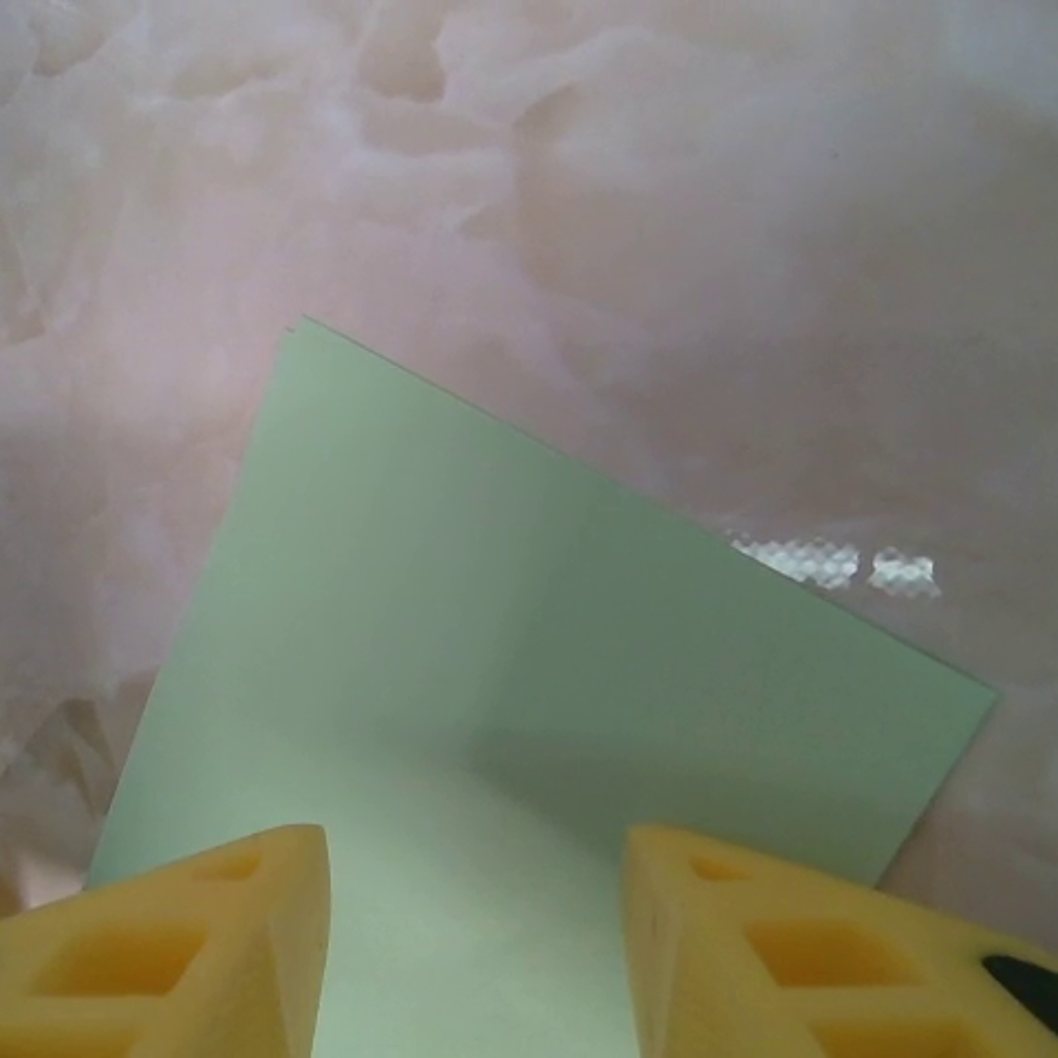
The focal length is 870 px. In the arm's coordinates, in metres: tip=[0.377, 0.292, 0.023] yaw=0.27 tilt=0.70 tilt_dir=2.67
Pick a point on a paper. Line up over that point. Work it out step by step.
Paper: pixel (494, 662)
Where the gripper would land: (536, 829)
Error right in the image: about -0.005 m
Error up in the image: about 0.020 m
Image right, in the arm's axes = (cos(yaw), sin(yaw)) = (cos(0.27), sin(0.27)) = (0.964, 0.267)
Image up, in the arm's axes = (-sin(yaw), cos(yaw)) = (-0.267, 0.964)
Move = error right * image right + error up * image up = -0.005 * (0.964, 0.267) + 0.020 * (-0.267, 0.964) = (-0.010, 0.018) m
Target = tip + move = (0.377, 0.292) + (-0.010, 0.018) = (0.367, 0.310) m
Length of the move = sqrt((-0.010)^2 + 0.018^2) = 0.021 m
Lined up already (within 0.02 m)? 0.021 >= 0.02, so no
